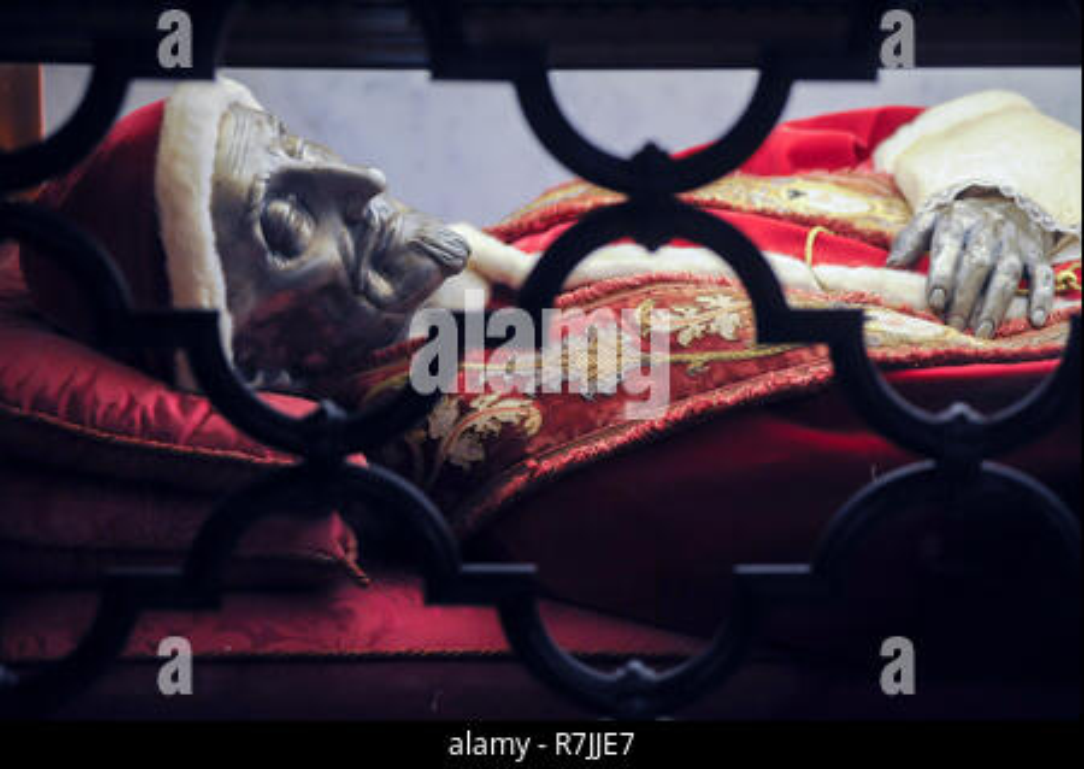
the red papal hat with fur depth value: 1.23 meters.
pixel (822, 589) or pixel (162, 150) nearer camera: Pixel (822, 589).
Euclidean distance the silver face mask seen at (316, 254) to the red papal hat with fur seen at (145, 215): 0.13 meters.
